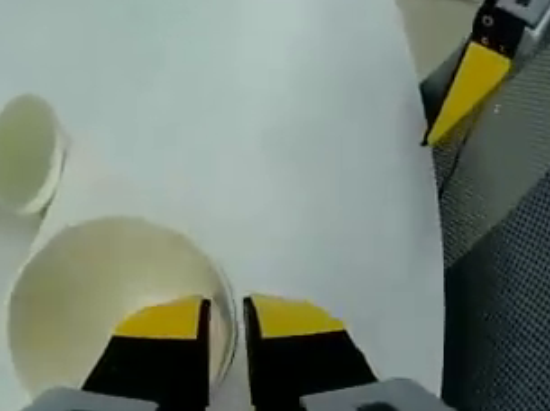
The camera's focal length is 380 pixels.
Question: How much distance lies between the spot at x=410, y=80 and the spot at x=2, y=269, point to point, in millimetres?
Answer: Around 337 mm, point to point.

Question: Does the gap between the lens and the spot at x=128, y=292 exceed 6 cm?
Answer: Yep.

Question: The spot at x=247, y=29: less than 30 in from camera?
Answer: Yep.

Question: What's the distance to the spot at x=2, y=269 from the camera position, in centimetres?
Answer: The depth is 20 cm.

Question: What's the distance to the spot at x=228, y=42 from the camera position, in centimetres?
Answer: I'd estimate 30 cm.

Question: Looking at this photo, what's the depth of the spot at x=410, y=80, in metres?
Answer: Depth: 0.30 m.

